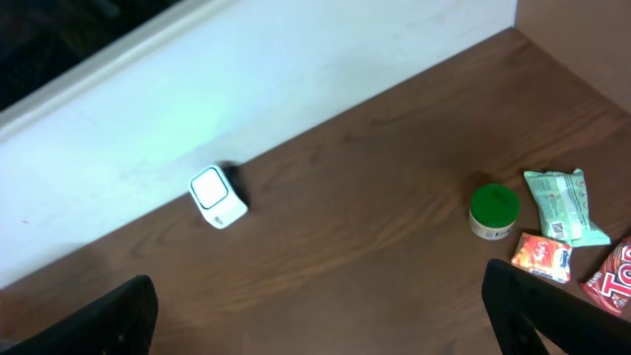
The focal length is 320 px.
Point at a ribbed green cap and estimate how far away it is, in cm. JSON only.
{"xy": [494, 201], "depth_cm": 49.5}
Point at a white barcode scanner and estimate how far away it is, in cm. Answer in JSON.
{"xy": [222, 206], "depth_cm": 71.0}
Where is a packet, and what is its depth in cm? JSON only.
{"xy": [557, 187], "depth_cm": 52.0}
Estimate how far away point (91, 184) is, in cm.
74.7
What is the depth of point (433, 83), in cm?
74.9
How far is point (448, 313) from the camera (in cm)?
51.5
